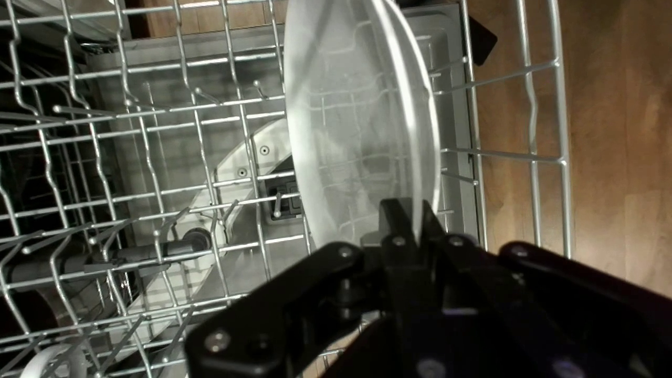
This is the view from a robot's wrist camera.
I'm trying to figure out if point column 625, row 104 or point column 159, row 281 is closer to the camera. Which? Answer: point column 159, row 281
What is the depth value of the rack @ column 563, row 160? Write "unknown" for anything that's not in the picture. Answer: 235 millimeters
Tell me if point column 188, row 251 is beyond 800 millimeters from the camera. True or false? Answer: false
